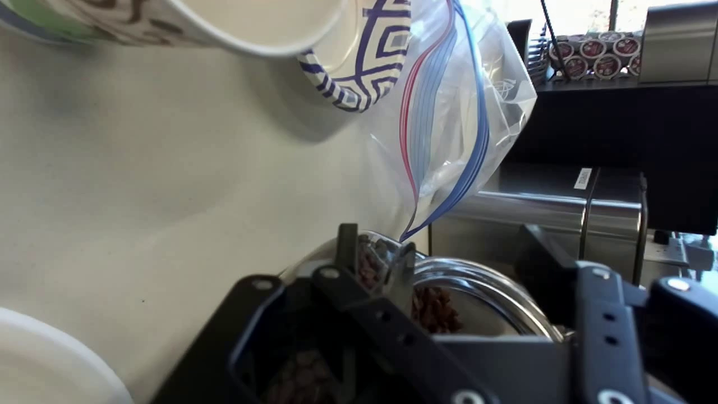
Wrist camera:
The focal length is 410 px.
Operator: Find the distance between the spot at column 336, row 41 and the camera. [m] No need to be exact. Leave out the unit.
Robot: 0.31
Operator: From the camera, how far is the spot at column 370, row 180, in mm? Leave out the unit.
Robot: 373
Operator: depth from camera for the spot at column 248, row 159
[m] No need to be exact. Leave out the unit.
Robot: 0.25
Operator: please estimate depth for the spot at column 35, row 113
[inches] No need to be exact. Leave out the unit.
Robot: 6
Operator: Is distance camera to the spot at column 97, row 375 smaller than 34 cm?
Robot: yep
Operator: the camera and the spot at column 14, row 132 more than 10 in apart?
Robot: nope
